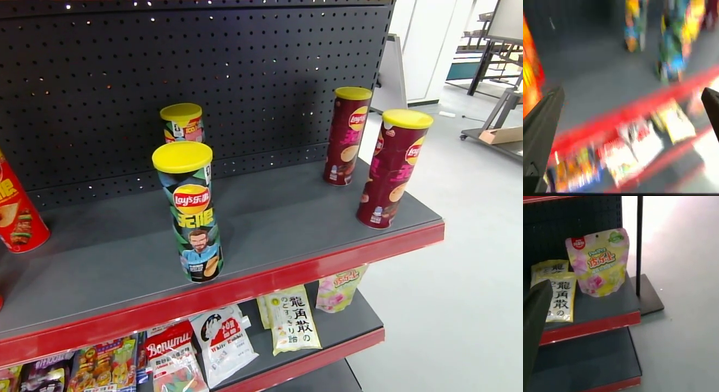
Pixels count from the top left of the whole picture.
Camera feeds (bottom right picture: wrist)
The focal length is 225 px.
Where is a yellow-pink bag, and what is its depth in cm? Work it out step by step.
Pixel: (597, 261)
Edges: (573, 269), (627, 258)
Apparent size = √((627 - 573)² + (269 - 258)²) = 55 px
Actual size ≈ 15.9 cm
Distance = focal length × actual size / apparent size = 225 × 15.9 / 55 = 65.0 cm
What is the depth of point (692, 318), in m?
1.241
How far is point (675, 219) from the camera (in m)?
1.799
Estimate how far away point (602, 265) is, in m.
0.642
